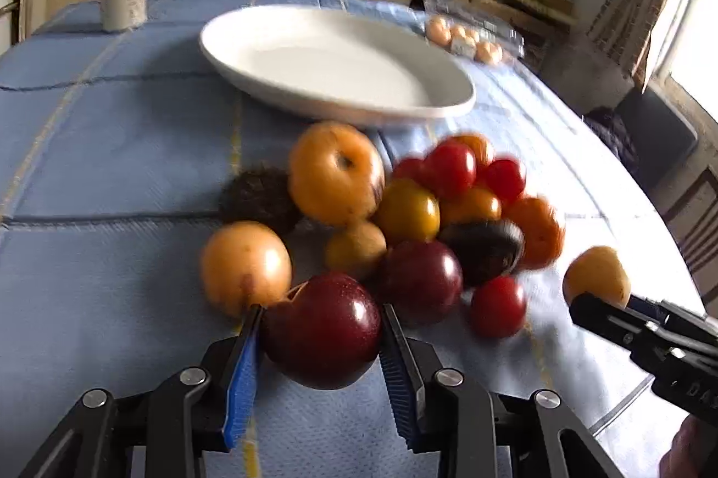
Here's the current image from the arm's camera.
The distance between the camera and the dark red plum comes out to 0.100 m.
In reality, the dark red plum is 0.039 m wide.
